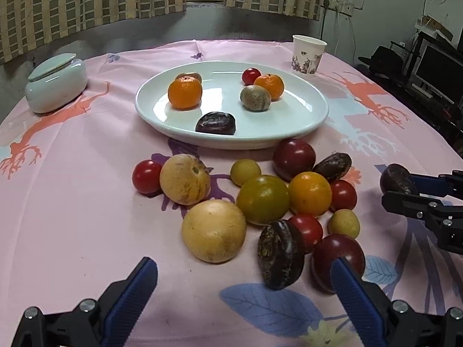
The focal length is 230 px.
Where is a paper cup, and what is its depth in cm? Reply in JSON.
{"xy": [308, 55], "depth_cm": 37.7}
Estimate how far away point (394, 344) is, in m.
0.048
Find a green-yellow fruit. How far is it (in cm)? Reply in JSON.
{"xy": [262, 199], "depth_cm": 16.2}
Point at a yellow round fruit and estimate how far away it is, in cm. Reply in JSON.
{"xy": [214, 231], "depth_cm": 14.2}
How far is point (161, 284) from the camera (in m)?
0.142
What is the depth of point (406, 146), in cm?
28.5
